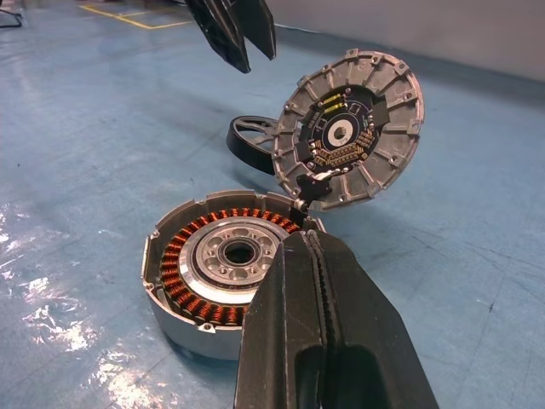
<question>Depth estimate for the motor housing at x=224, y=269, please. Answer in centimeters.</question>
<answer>16.7 cm.</answer>
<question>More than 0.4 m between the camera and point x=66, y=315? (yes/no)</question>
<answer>No.</answer>
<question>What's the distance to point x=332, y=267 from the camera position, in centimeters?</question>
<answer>7.7 cm.</answer>
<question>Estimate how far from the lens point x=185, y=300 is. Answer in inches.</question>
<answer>6.1 in.</answer>
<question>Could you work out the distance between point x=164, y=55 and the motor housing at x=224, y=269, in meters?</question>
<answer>0.479 m.</answer>
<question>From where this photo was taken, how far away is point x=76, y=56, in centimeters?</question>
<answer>53.1 cm.</answer>
